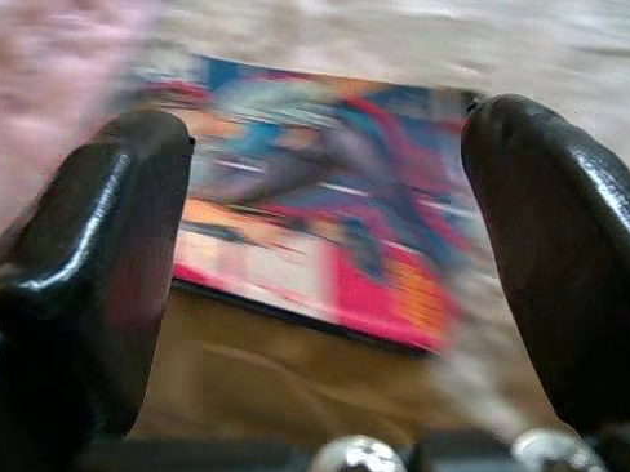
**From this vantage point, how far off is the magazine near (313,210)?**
The camera is 25.7 centimetres from the magazine near (313,210).

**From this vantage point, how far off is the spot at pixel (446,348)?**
Its depth is about 23.4 centimetres.

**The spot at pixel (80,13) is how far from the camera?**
Around 33.2 centimetres.

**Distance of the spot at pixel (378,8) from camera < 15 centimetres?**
No

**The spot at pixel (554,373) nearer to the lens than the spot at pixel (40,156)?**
Yes

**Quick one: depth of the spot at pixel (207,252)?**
24.8 centimetres or so.

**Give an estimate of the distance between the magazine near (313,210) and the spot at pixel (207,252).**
I'd say 5.5 centimetres.

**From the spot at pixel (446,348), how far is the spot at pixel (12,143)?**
Straight line: 24.8 centimetres.

